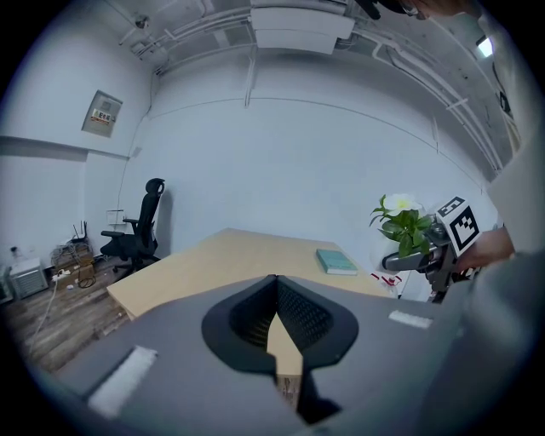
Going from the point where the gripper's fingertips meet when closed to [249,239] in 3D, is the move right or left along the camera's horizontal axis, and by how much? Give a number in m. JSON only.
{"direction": "left", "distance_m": 0.174}

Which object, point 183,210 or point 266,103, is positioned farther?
point 183,210

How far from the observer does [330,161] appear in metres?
1.043

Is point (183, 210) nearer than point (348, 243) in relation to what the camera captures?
No

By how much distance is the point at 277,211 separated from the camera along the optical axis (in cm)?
114.1

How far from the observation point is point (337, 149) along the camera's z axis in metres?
1.022

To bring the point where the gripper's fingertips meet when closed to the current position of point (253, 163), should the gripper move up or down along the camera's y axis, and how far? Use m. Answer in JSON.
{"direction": "up", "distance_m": 0.534}

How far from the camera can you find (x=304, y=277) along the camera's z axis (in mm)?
507

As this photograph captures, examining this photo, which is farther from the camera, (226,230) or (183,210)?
(183,210)

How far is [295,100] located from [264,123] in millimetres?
395

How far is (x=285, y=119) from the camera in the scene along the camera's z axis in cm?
103.3

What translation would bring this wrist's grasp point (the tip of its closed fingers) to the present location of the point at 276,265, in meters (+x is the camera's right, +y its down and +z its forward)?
(0.007, 0.178, 0.473)

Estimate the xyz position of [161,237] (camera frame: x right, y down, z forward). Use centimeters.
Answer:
(-141.0, 26.6, 132.0)

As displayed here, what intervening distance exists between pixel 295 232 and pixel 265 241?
0.344 meters

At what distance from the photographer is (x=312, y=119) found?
3.306 ft

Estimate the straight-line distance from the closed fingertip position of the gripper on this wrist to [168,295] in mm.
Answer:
384

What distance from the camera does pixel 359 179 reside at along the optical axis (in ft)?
3.389

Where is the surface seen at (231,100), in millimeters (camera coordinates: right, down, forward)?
(-441, -1223, 1048)

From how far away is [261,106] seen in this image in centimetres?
103.6

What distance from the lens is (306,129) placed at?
1.028m

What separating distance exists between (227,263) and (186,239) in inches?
42.61

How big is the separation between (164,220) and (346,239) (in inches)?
78.71

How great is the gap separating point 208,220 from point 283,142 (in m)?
1.038

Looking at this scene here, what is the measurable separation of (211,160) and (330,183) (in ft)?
3.764

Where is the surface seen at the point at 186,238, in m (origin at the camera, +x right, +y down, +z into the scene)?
(-0.974, 0.245, 1.276)
